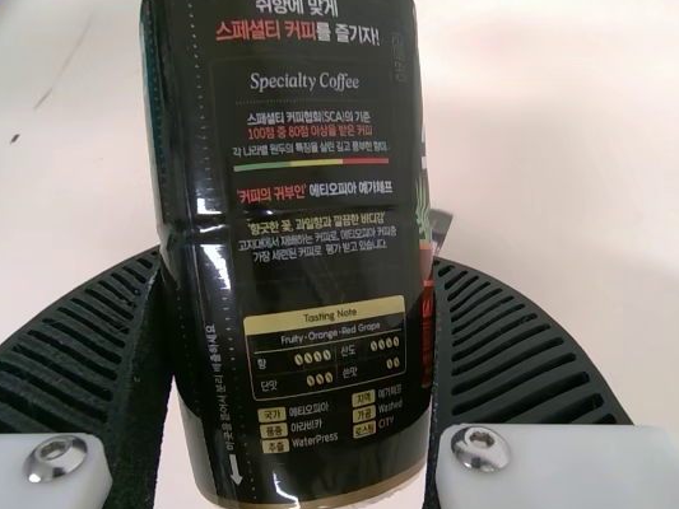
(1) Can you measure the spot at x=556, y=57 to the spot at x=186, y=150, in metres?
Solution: 0.246 metres
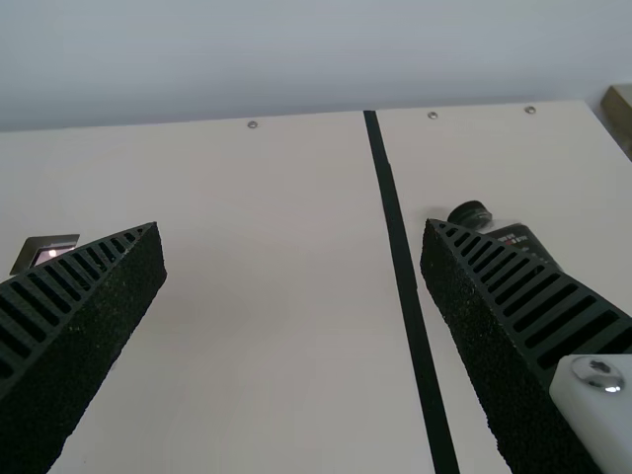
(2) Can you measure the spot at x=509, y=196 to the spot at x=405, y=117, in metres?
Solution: 0.183 metres
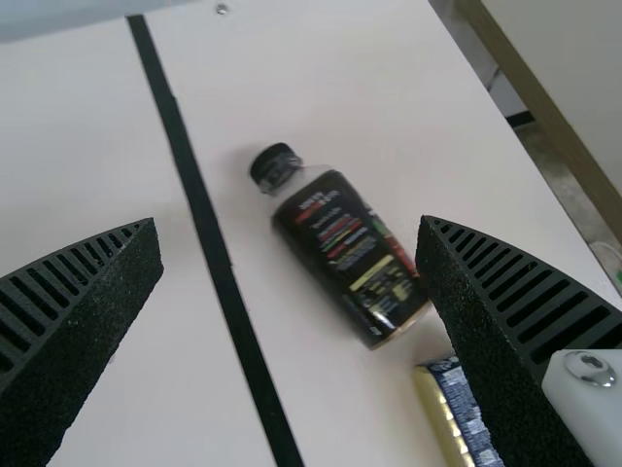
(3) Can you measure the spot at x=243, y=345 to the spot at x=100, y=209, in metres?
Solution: 0.168 metres
